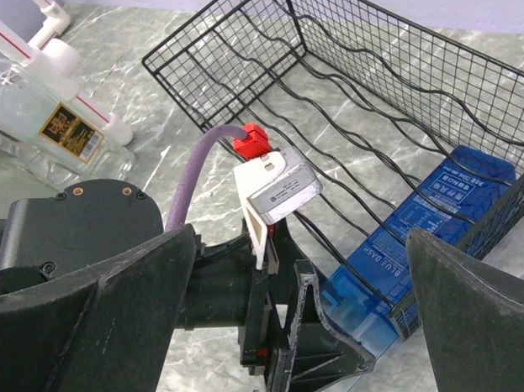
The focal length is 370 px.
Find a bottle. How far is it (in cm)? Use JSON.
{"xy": [7, 110], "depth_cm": 38.8}
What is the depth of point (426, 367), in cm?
33.1
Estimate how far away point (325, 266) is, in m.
0.396
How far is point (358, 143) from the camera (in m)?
0.453
